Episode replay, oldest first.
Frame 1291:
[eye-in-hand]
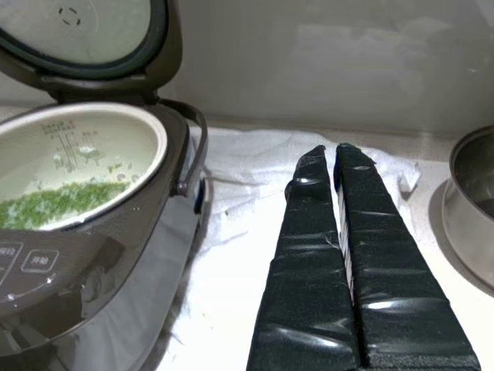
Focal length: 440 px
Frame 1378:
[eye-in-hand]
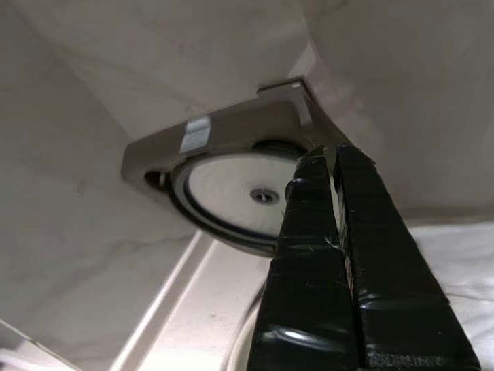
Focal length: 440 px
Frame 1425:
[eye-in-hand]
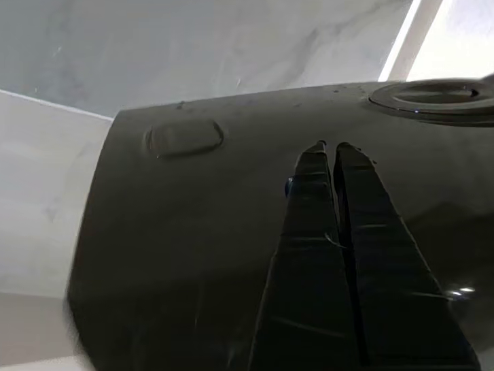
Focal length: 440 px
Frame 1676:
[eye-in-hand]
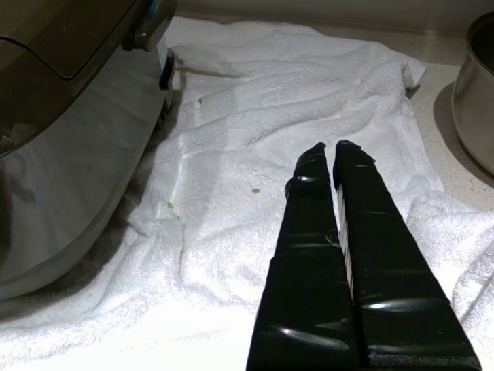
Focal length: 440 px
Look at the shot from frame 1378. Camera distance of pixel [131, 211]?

approximately 95.6 centimeters

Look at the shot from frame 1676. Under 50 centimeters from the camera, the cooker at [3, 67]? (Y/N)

Y

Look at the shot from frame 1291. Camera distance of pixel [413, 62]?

approximately 63.5 centimeters

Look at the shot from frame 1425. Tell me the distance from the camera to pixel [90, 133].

approximately 117.8 centimeters

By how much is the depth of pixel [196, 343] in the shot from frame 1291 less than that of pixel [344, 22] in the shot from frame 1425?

21.4 centimeters

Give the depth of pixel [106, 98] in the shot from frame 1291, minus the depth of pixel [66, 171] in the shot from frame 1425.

-63.9 centimeters

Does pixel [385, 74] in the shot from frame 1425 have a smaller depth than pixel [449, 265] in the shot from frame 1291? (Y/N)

N

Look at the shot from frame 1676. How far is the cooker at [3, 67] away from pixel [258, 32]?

approximately 46.3 centimeters

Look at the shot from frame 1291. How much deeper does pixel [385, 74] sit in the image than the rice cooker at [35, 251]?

approximately 34.5 centimeters

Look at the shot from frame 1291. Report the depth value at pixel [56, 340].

approximately 31.9 centimeters

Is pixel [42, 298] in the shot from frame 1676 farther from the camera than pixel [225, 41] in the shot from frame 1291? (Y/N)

N

